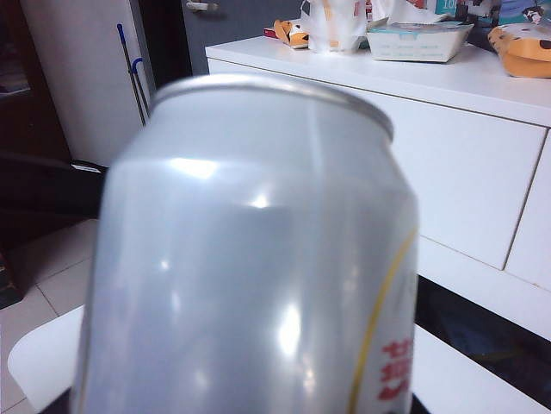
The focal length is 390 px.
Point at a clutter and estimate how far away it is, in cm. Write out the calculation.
Pixel: (436, 42)
Opposite edges: (369, 42), (463, 42)
Apparent size = 463 − 369 = 94 px
Physical size ≈ 12.8 cm
Distance = focal length × physical size / apparent size = 390 × 12.8 / 94 = 53.1 cm
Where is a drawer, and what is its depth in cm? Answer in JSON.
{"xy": [467, 163], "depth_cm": 46.6}
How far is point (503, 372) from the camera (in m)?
0.56
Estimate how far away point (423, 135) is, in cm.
49.6
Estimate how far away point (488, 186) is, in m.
0.46
